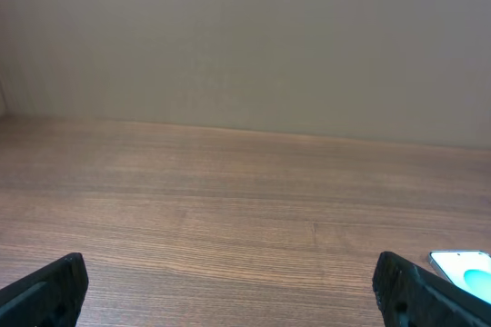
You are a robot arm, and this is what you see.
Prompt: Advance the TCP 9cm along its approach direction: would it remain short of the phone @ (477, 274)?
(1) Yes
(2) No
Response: 1

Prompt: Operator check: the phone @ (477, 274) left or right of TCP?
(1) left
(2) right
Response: 2

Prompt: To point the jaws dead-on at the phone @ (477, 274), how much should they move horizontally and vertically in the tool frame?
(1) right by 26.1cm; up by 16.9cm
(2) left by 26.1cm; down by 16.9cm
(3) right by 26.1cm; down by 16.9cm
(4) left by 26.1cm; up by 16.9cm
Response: 3

